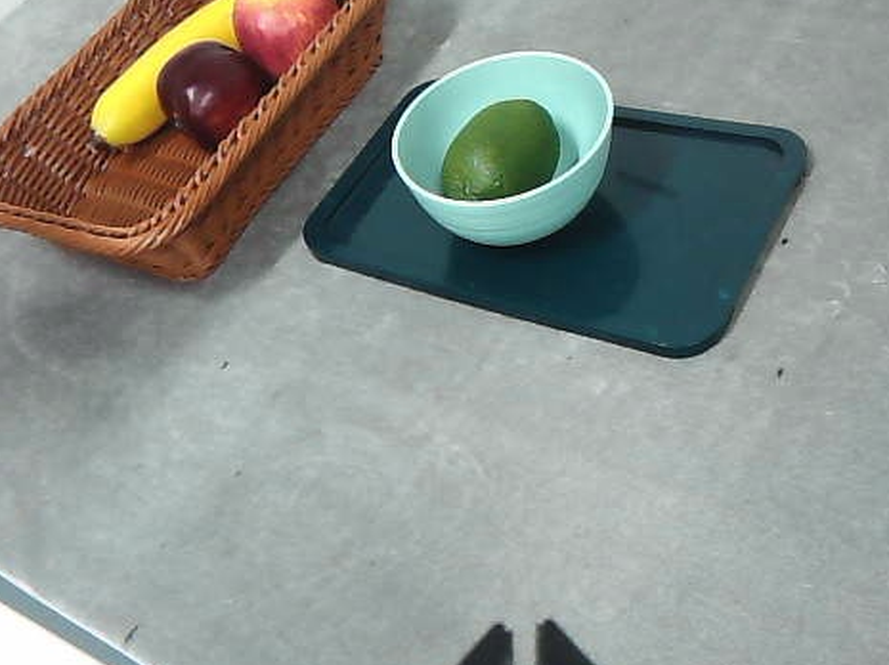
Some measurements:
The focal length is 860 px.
Tell me the width of the bowl at (526, 216) in the real world. Report lengths in mm.
=> 112 mm.
How far into the scene is the bowl at (526, 216), counting from the camera, in mm?
=> 435 mm.
How far is the counter at (467, 486) located from the bowl at (526, 216), in mm?
=> 140 mm.
